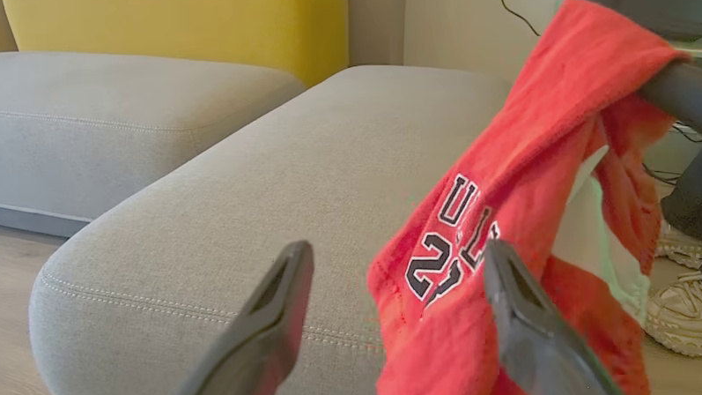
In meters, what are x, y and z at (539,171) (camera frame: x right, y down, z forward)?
(0.066, -0.009, 0.146)

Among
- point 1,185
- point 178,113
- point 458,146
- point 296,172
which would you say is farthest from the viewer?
point 1,185

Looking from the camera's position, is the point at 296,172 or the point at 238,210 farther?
the point at 296,172

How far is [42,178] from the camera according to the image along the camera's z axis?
1.01 metres

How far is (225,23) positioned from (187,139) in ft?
1.96

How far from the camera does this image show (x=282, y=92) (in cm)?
115.4

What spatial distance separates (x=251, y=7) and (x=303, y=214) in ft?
3.21

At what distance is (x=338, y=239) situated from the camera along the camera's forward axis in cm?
46.1

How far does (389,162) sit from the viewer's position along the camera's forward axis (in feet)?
2.07

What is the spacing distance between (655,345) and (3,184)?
1.44m

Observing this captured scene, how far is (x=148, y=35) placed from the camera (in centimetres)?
142.3

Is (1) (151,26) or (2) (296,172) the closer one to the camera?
(2) (296,172)

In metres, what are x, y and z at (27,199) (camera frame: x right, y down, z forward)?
(-0.717, 0.005, 1.052)

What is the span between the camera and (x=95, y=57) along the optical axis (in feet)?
4.39

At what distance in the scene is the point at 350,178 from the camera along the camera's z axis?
0.58 m

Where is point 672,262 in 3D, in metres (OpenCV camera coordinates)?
(0.822, 0.167, 1.005)

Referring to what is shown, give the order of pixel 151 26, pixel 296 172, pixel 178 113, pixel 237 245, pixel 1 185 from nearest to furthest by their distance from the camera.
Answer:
pixel 237 245, pixel 296 172, pixel 178 113, pixel 1 185, pixel 151 26

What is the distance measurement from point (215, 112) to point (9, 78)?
594 mm

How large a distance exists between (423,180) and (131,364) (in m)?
0.38

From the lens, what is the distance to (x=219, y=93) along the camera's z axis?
101.9cm

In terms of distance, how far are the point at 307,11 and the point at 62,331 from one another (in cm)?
103.7

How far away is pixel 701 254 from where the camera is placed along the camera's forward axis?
37.32 inches

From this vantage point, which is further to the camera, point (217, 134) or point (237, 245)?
point (217, 134)
